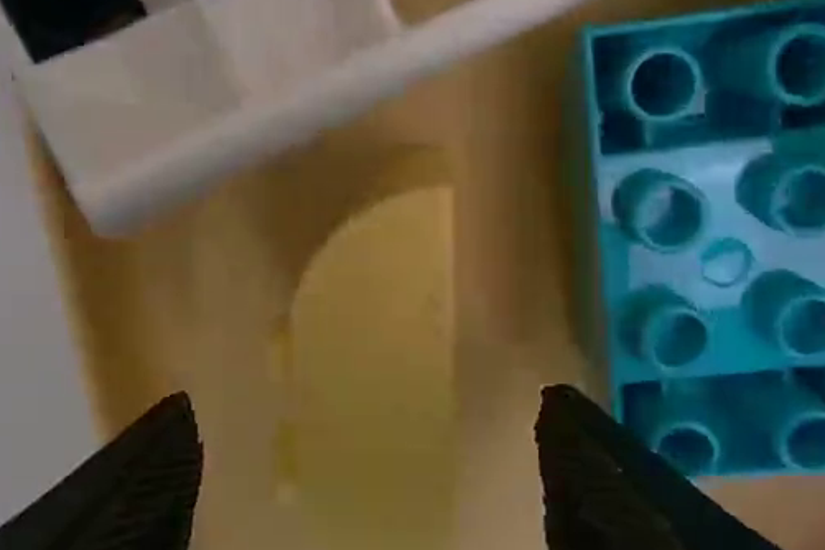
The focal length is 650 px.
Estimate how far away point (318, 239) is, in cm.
11.2
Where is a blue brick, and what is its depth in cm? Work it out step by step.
Location: (710, 119)
Edge pixels: (709, 13), (714, 473)
Size in pixels = sqrt((714 - 709)**2 + (473 - 13)**2) = 460 px
Physical size ~ 6.3 cm
Depth = focal length * physical size / size in pixels = 650 * 6.3 / 460 = 8.9 cm
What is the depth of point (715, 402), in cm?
9.2
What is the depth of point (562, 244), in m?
0.108
